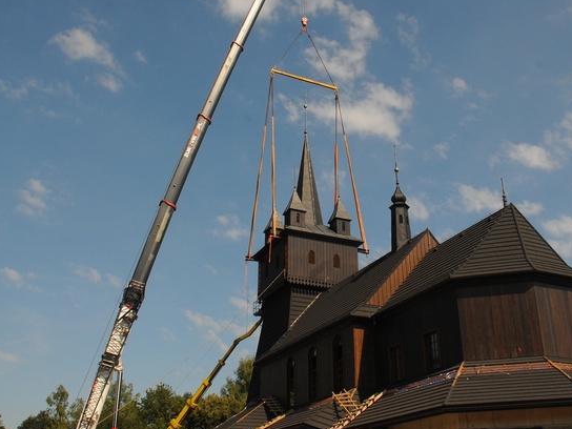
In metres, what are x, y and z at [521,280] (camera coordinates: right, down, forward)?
(8.47, 2.38, 22.25)

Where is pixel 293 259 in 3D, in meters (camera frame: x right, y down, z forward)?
(0.49, 2.75, 38.59)

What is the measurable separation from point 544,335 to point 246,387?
5971cm

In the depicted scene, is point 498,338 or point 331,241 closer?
point 498,338

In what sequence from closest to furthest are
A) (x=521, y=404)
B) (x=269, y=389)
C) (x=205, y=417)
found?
(x=521, y=404), (x=269, y=389), (x=205, y=417)

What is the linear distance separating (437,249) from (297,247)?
38.0 feet

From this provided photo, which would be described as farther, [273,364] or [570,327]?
[273,364]

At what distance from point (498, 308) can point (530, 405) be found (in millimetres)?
4507

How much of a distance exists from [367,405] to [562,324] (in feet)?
26.2

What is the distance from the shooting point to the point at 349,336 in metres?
27.6

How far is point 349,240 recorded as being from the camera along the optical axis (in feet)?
133

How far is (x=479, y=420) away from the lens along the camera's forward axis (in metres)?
19.4

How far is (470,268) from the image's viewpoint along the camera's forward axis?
23.1m

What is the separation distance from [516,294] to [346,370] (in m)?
8.63

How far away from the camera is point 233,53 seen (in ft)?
88.1

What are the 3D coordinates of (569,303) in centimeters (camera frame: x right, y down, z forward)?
(1044, 328, 2263)

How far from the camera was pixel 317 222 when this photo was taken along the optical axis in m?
42.5

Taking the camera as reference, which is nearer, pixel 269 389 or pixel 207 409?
pixel 269 389

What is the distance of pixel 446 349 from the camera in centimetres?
2281

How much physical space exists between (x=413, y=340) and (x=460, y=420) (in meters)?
5.41

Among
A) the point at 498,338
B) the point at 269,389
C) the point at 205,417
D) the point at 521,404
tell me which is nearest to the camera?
the point at 521,404

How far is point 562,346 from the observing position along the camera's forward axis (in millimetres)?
21600

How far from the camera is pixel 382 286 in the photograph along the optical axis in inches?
1122
